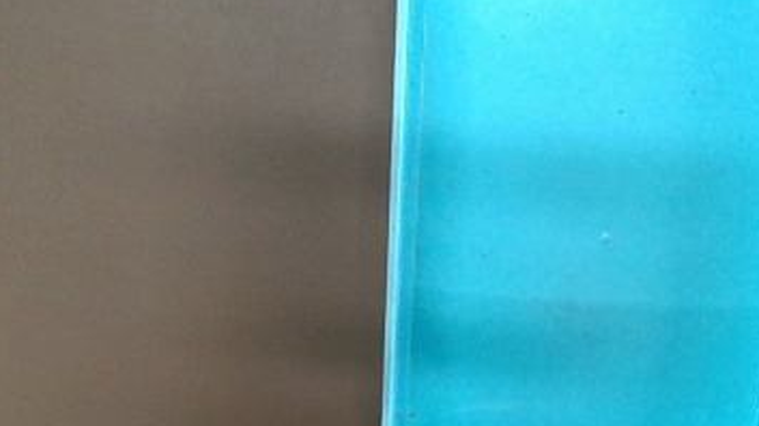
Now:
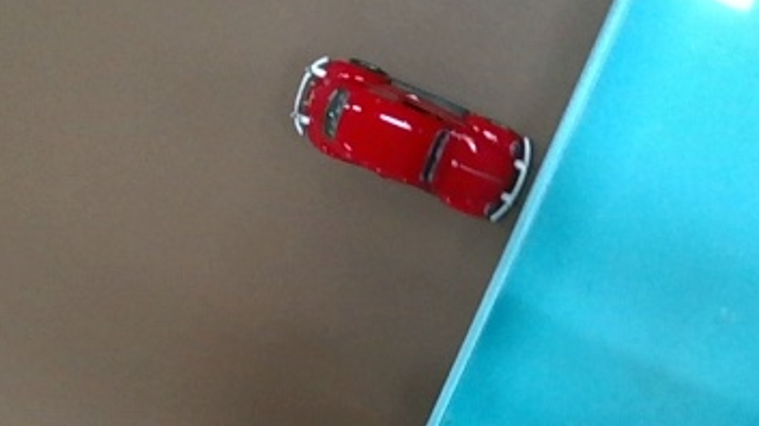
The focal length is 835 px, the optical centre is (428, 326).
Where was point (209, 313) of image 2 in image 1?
[173, 395]
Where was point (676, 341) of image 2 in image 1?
[574, 273]
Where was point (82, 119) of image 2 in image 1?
[3, 270]
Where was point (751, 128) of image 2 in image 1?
[565, 74]
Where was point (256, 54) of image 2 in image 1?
[132, 162]
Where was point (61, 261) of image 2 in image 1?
[29, 398]
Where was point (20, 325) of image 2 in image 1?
out of view
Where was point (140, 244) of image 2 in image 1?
[92, 358]
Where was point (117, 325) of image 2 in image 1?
out of view
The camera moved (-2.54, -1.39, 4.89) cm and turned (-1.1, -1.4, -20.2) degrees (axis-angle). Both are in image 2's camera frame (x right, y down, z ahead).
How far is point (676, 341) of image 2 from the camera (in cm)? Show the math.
In image 1: (574, 273)
Lens distortion: small
Corrected for the turn = (574, 273) rotated by (1.1, 1.4, 20.2) degrees = (607, 315)
Parallax in x = 607 − 676 = -69 px
Pixels from centre = 607 − 428 = 179 px
Depth = (focal length × move right − pixels from centre × move ahead) / parallax = (835 × (-2.54) − 179 × 4.89) / (-69) = (-2120.9 − 875.31) / (-69) = -2996.21 / (-69) = 43.4 cm
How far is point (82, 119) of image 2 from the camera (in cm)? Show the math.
In image 1: (3, 270)
Lens distortion: small
Corrected for the turn = (3, 270) rotated by (1.1, 1.4, 20.2) degrees = (74, 116)
Parallax in x = 74 − 82 = -8 px, too small to triangulate
Depth by eye ≈ 43.6 cm
